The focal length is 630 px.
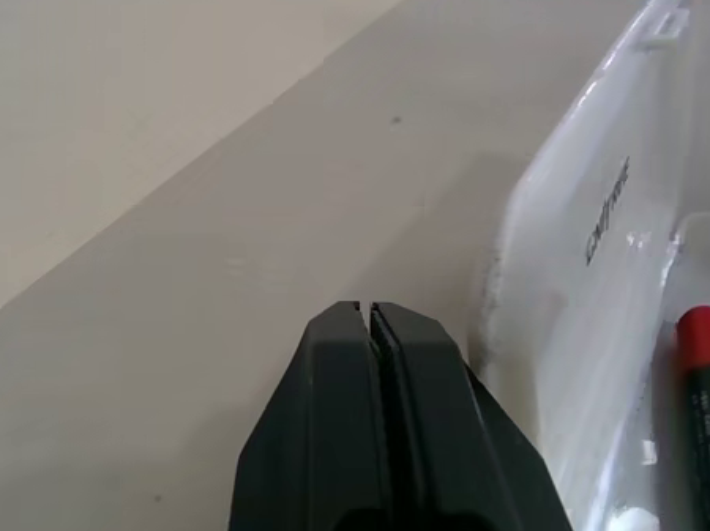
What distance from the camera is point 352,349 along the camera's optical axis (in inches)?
2.95

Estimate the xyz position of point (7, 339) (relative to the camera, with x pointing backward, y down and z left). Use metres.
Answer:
(-0.196, 0.024, 0.114)

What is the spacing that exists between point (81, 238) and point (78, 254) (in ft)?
0.037

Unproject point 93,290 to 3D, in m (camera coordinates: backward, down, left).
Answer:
(-0.218, 0.009, 0.094)

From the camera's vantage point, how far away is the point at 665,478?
15.2 centimetres

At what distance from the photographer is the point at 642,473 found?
153 mm

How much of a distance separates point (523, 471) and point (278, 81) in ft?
1.142

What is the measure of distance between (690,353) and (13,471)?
18.3cm

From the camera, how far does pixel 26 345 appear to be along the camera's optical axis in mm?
195

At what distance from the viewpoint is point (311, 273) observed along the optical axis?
22.8cm

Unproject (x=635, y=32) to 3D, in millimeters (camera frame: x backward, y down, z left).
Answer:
(-140, -51, -61)

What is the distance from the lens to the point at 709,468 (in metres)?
0.147

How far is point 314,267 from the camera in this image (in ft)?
0.756

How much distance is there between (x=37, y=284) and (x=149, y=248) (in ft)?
0.141

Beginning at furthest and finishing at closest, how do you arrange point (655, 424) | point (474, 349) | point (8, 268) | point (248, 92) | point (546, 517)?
point (248, 92), point (8, 268), point (655, 424), point (474, 349), point (546, 517)

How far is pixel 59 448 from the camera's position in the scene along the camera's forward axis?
6.37 inches

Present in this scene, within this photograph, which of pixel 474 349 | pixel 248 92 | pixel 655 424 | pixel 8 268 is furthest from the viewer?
pixel 248 92

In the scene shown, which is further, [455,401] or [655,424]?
[655,424]

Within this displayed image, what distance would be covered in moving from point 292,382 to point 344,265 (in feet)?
0.518

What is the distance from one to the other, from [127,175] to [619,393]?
0.226m

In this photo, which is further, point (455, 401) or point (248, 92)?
point (248, 92)

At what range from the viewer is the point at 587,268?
12.3 cm

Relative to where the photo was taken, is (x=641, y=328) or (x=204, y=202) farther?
(x=204, y=202)
